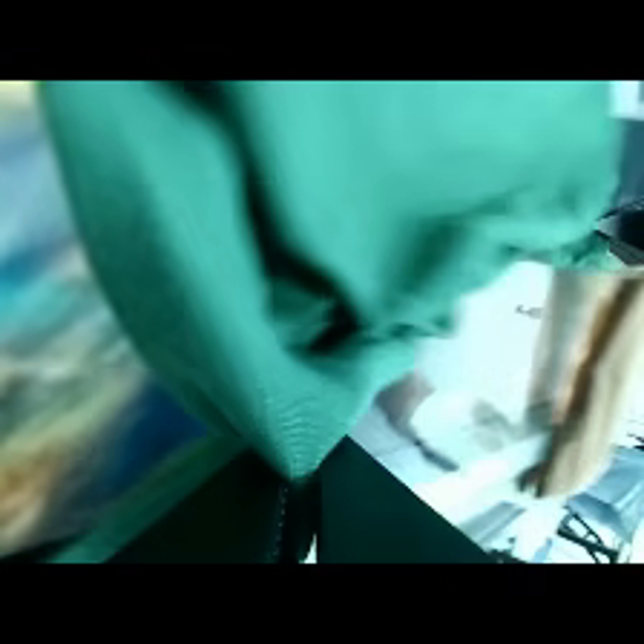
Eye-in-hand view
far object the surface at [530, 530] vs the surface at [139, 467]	the surface at [530, 530]
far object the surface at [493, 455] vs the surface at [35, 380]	the surface at [493, 455]
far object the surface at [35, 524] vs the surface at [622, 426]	the surface at [622, 426]
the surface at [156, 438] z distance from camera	25.8 cm
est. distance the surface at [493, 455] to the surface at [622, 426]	33.4 cm
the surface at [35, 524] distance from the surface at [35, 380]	5.3 cm
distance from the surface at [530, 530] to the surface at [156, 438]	81.9 cm
